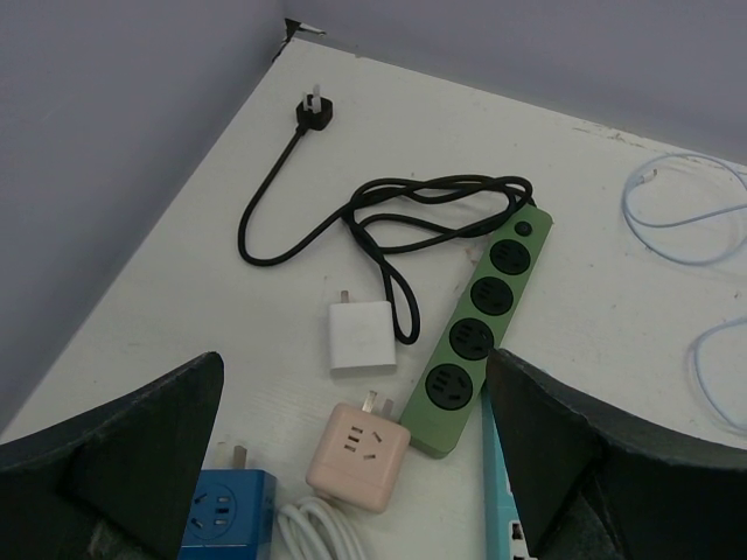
Query: After a 10 centimeters push forward along its pointing axis, is the end effector still shy of the green power strip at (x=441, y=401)?
(A) Yes
(B) No
Result: B
Query: Is the green power strip found on the right side of the jaws from the camera's view?
(A) No
(B) Yes
Result: B
Query: What is the forward (approach-axis) distance from the jaw tips to the white charger?
(A) 13.9 centimeters
(B) 7.1 centimeters
(C) 53.6 centimeters
(D) 27.3 centimeters
Result: A
